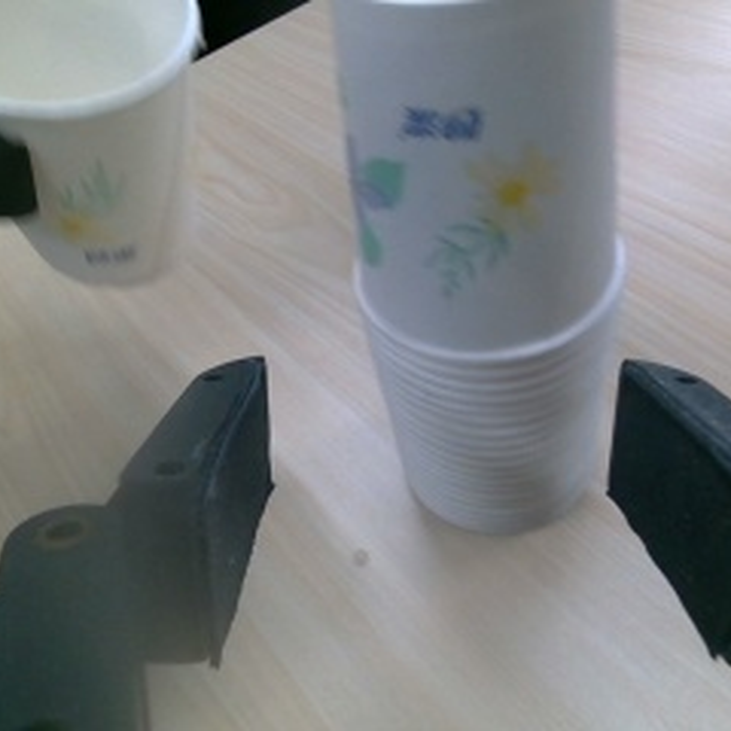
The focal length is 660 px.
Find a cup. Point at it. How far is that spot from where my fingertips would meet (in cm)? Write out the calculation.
Where the fingertips would meet: at (435, 403), depth ≈ 11.2 cm
Cup: at (476, 77), depth ≈ 11.5 cm
Ahead = object depth - fingertip depth = 11.5 - 11.2 = 0.3 cm
Right of the fingertips ≈ 0.8 cm
Down from the fingertips ≈ -5.6 cm
Total distance = √(ahead² + right² + down²) = √(0.3² + 0.8² + (-5.6)²) = 5.7 cm
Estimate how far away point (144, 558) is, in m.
0.07
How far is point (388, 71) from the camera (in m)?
0.12
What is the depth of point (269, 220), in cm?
37.5
